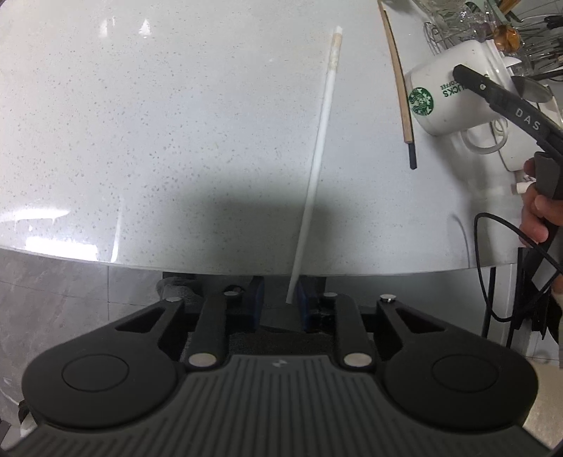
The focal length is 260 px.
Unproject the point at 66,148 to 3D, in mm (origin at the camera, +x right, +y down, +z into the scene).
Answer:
(-120, -41, 107)

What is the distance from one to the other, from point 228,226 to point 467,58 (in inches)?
9.98

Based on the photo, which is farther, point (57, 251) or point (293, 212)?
point (293, 212)

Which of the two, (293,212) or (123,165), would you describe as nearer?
(123,165)

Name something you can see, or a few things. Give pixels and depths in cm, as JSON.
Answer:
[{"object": "mug", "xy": [447, 102], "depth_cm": 20.3}, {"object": "pale speckled counter", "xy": [158, 141], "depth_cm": 13.4}, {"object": "long white chopstick", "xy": [322, 141], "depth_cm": 18.5}]

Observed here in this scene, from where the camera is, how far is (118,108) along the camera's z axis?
12.2 cm

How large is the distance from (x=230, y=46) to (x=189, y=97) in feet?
0.180

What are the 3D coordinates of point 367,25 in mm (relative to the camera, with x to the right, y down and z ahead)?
(101, -230, 235)

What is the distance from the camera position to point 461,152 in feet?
0.980

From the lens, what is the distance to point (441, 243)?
0.824 feet

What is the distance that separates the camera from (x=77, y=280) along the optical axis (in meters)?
0.705

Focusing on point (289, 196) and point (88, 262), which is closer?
point (88, 262)

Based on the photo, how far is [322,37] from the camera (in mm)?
198

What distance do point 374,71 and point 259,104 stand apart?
0.144 metres

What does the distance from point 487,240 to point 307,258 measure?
35.1 centimetres

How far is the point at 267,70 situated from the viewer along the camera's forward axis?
169 millimetres

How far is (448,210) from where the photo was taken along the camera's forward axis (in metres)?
0.263

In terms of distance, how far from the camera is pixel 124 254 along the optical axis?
0.121 metres
